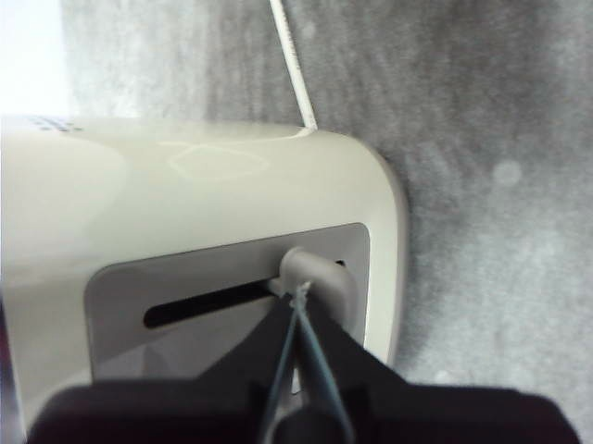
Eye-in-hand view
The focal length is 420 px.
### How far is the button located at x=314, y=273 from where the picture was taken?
5.3 inches

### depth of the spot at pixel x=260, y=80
11.5 inches

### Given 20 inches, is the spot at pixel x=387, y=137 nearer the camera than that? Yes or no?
Yes

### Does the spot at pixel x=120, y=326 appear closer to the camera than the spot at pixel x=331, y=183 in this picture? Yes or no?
Yes

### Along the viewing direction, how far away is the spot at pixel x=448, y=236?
7.7 inches

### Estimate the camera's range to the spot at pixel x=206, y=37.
13.4 inches

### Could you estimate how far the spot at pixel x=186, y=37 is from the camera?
14.4 inches

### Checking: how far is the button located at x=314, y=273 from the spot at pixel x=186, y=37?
12.2 inches

